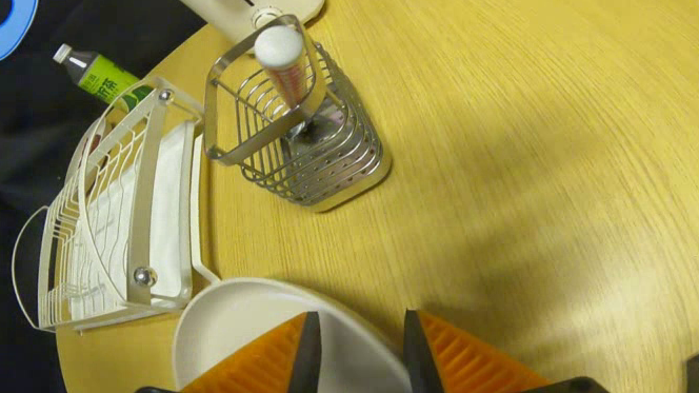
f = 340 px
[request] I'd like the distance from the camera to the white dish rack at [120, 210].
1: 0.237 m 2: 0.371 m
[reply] 2
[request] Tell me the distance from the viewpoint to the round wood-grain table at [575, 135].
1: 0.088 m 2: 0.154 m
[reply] 2
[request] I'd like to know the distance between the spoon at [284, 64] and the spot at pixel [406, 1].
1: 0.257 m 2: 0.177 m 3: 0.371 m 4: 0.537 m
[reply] 1
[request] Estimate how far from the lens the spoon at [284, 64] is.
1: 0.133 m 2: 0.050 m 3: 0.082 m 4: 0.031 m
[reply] 3
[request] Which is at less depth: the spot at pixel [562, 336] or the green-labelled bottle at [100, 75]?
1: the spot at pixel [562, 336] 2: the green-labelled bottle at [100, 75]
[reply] 1
